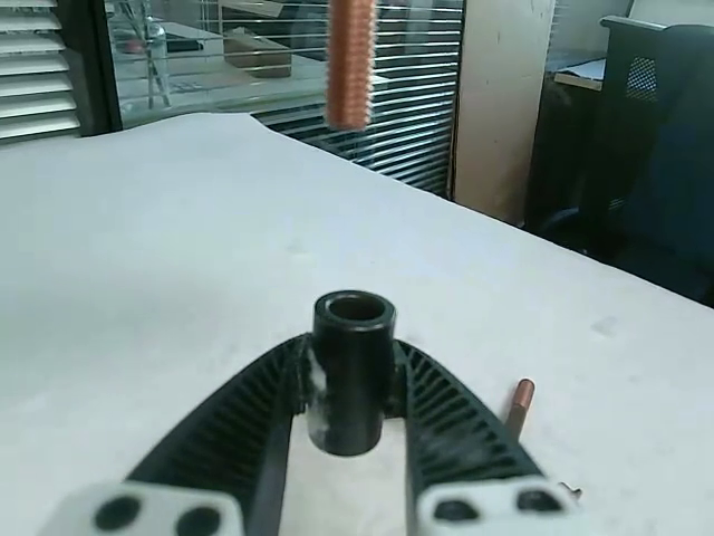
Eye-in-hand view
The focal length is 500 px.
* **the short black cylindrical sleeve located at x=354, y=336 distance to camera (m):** 0.119
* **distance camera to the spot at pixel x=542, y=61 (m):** 1.234
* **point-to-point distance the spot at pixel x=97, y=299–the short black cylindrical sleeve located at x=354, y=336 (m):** 0.289
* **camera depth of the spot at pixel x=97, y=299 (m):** 0.345
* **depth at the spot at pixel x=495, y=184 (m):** 1.258
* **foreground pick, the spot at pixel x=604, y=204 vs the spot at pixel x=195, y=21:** spot at pixel x=604, y=204
